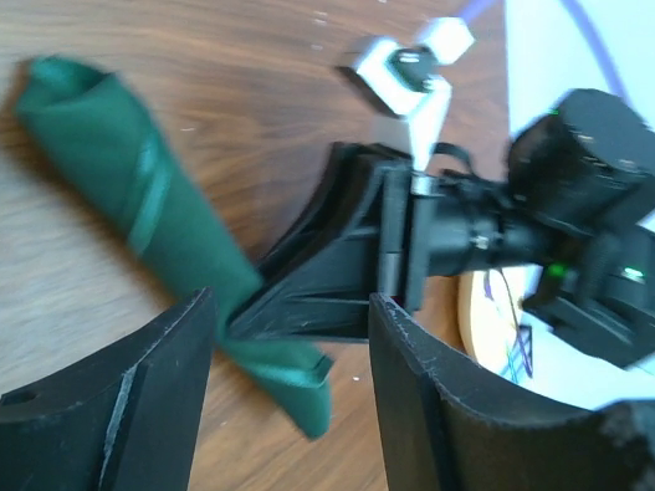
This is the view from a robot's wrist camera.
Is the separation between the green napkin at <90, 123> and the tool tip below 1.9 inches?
No.
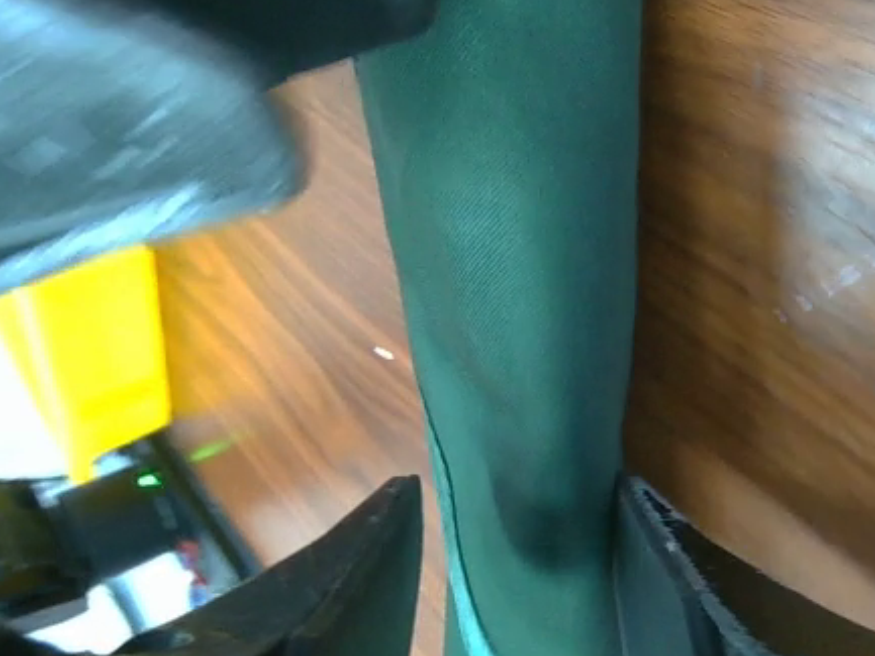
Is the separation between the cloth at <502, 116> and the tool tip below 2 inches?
No.
